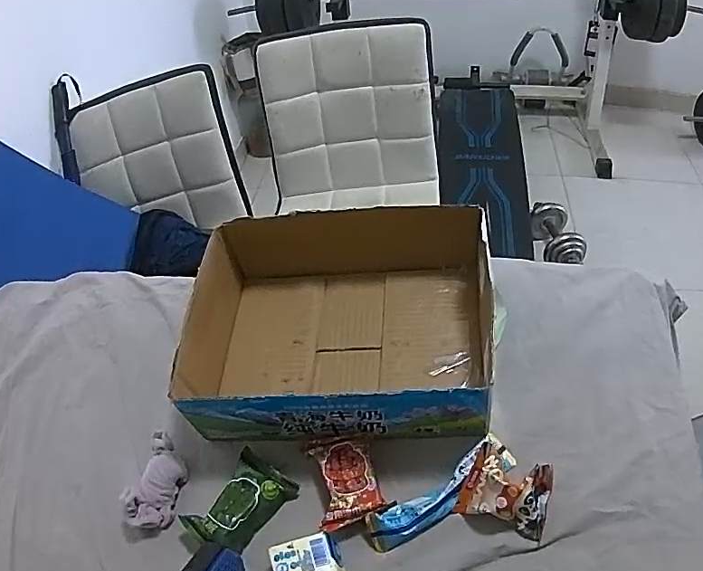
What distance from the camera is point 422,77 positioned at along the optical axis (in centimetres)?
119.5

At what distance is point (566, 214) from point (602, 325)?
1.18 metres

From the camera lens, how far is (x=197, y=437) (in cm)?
63.9

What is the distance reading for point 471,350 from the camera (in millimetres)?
646

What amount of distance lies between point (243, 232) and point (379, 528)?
0.40 meters

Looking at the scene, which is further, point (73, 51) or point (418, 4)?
point (418, 4)

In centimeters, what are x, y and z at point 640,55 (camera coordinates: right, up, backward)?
(118.7, 107.7, -208.9)

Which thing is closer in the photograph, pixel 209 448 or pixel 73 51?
pixel 209 448

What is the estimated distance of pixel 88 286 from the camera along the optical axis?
84.7 centimetres

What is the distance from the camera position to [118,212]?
48.17 inches

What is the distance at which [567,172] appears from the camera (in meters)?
1.99

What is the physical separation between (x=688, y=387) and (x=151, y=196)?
150.1 centimetres

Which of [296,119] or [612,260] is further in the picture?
[612,260]

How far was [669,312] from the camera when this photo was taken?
66.0 centimetres

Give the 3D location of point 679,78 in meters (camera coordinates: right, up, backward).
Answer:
(1.409, 1.023, -2.119)

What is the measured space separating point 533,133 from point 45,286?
6.341 feet

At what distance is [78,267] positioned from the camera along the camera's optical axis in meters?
1.10
